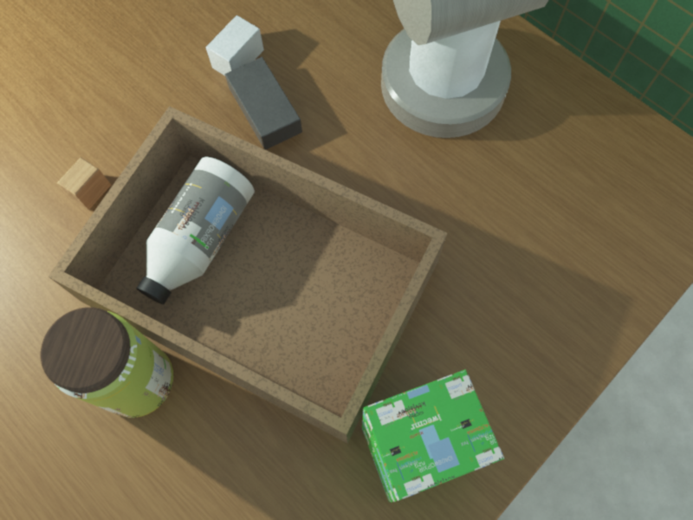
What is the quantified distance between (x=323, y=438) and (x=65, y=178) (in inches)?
14.40

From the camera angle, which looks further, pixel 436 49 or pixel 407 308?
pixel 436 49

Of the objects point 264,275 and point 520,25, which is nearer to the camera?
point 264,275

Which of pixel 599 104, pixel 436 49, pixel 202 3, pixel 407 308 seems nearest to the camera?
pixel 407 308

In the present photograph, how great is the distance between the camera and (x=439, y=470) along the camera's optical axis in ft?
1.54

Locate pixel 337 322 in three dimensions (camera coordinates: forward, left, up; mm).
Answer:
(646, 9, -61)

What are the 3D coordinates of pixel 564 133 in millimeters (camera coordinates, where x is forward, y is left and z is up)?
(721, -238, 138)

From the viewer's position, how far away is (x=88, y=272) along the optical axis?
63.1 cm

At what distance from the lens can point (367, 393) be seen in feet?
1.84

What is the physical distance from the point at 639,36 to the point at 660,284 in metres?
0.38

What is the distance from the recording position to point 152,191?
0.67 metres

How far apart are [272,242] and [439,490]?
0.945 ft

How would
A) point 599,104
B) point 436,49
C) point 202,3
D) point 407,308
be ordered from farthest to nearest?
point 202,3 > point 599,104 > point 436,49 > point 407,308

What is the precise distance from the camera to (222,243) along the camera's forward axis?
26.65 inches

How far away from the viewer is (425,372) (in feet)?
2.07

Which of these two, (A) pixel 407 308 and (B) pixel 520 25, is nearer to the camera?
(A) pixel 407 308

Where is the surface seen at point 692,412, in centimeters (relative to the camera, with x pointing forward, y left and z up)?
(143.7, -75.3, -33.3)

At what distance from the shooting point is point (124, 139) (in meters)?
0.73

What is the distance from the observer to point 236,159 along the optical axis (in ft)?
2.17

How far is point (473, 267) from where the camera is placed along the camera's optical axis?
2.190 ft

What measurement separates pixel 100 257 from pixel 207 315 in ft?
0.38

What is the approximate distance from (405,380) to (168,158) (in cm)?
32.7

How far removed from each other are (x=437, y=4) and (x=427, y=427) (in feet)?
1.10
